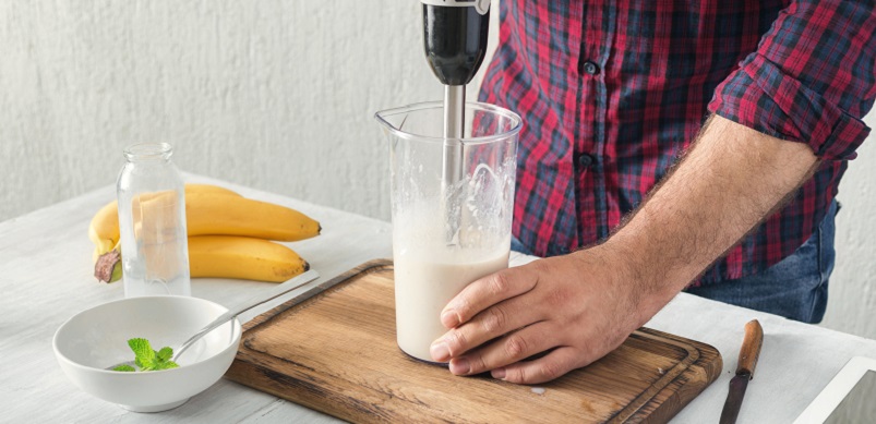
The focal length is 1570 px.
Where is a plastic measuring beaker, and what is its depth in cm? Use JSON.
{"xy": [446, 210], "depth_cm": 118.6}
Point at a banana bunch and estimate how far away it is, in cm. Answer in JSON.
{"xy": [217, 237], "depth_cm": 142.6}
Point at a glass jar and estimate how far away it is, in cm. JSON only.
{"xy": [153, 222], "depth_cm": 131.8}
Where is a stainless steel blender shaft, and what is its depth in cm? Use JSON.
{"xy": [453, 154], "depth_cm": 116.2}
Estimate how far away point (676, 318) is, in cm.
133.8
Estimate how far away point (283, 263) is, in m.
1.399
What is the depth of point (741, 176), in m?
1.296
